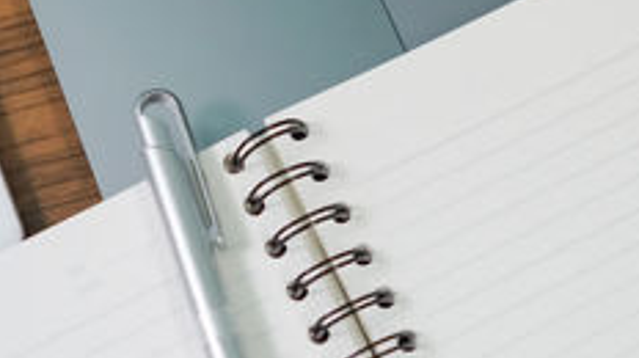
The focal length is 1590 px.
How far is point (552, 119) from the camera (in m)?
0.402
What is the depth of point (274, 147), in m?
0.402
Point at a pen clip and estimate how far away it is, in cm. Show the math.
Position in the image: (177, 141)
Edge pixels: (147, 92), (224, 243)
Size in the image = √((224 - 147)² + (243 - 92)²) = 169 px
Actual size ≈ 4.5 cm
Depth = focal length × actual size / size in the image = 1590 × 4.5 / 169 = 42.3 cm
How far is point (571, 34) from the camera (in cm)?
40.7
